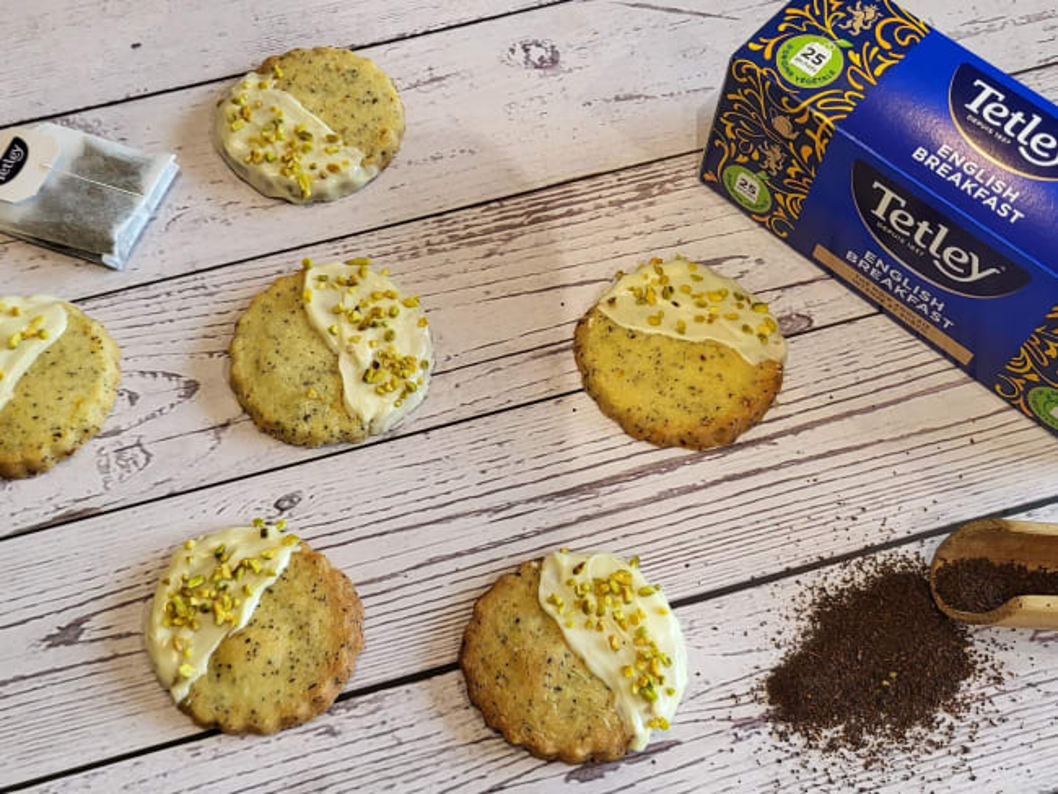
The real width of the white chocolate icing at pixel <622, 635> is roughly 3 centimeters.
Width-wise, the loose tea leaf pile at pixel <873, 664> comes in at 6 centimeters.
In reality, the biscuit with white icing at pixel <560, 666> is 6 centimeters wide.
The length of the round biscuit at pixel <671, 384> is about 6 centimeters.
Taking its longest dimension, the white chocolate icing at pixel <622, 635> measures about 6 centimeters.
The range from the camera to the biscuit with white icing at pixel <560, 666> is 45 centimeters.
